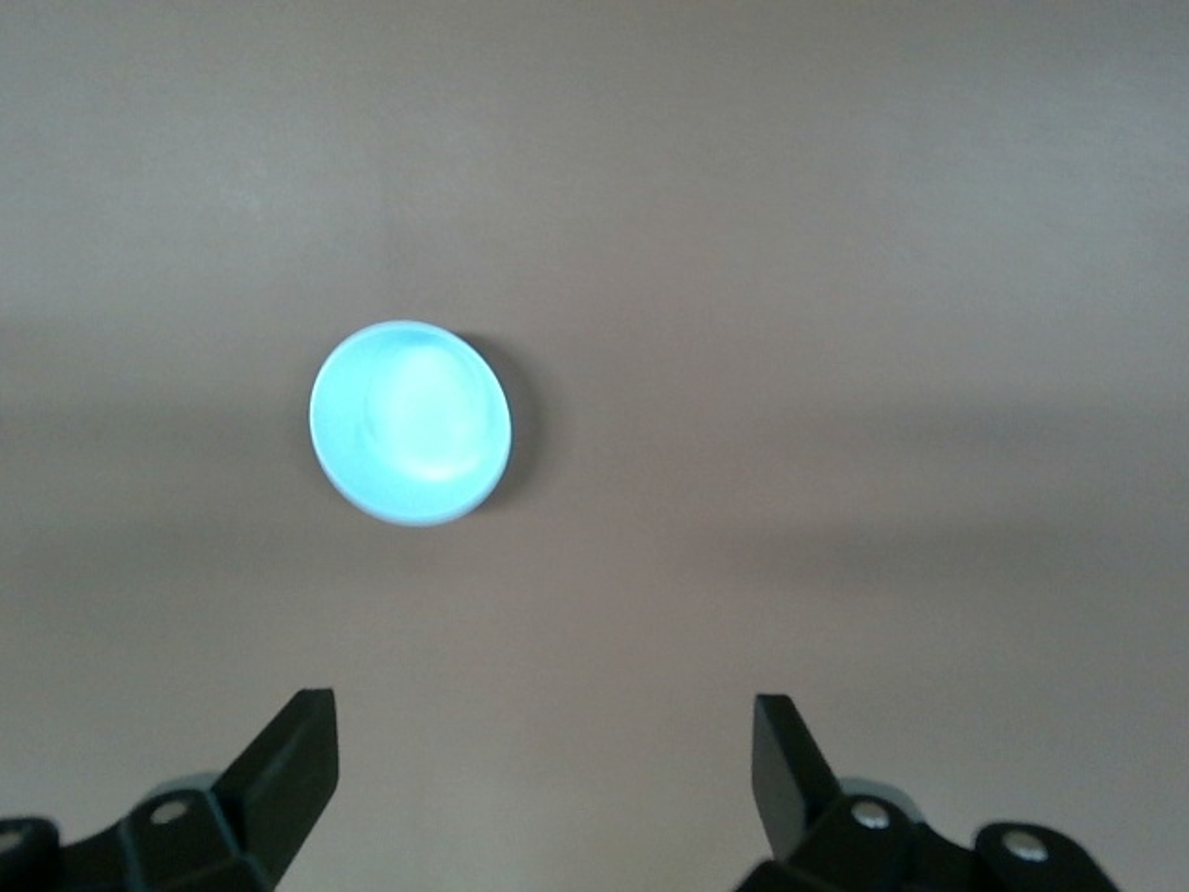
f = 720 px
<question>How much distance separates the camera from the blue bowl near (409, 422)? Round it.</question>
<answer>47 cm</answer>
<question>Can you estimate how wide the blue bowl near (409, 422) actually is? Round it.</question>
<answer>12 cm</answer>
